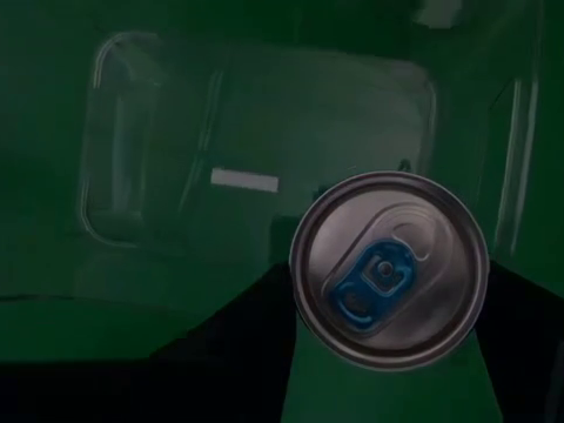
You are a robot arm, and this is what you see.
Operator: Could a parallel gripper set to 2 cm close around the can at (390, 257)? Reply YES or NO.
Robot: NO
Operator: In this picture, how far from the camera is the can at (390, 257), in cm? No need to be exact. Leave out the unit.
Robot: 9
